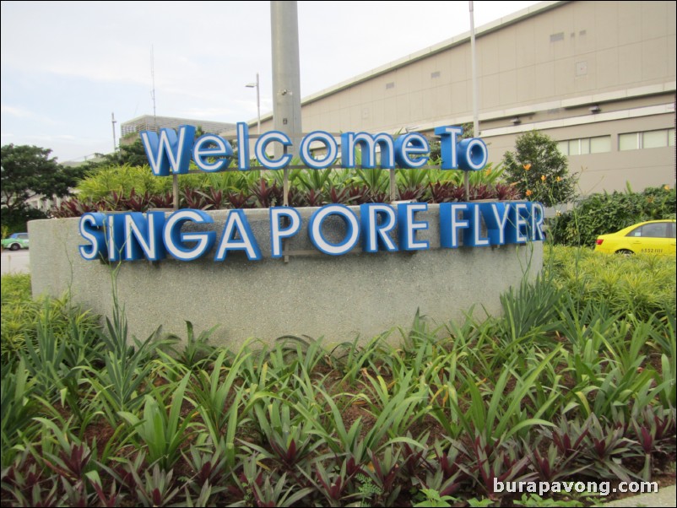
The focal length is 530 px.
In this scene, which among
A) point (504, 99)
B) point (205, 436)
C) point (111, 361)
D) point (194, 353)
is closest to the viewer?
point (205, 436)

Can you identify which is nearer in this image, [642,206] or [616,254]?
[616,254]

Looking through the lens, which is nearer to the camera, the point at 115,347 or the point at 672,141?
the point at 115,347

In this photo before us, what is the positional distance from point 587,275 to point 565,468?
142 inches

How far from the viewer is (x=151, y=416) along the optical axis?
10.4ft

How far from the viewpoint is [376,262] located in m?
5.25

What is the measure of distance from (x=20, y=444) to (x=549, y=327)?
4.24m

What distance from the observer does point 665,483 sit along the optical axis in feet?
10.3

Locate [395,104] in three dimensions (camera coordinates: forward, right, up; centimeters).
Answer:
(3944, 422, 1110)

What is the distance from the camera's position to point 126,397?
374 centimetres

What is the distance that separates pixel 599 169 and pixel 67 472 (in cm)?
3323

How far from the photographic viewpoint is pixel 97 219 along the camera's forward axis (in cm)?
498

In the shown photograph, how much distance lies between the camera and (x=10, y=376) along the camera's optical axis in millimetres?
3295

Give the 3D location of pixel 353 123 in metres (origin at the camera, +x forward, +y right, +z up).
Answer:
(42.28, 1.17, 10.35)

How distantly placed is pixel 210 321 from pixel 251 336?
43cm

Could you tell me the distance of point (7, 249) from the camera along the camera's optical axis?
3846 millimetres

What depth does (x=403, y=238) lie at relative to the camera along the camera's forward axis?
16.9ft

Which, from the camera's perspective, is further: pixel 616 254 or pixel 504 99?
pixel 504 99

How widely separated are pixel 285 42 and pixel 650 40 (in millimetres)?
30778

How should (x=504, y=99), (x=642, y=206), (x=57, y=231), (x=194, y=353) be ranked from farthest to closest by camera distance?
1. (x=504, y=99)
2. (x=642, y=206)
3. (x=57, y=231)
4. (x=194, y=353)

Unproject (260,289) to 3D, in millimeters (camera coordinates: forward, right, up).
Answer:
(5023, -737, -330)

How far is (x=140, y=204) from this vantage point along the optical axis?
5.62 metres

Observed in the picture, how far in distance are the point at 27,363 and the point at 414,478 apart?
306 centimetres
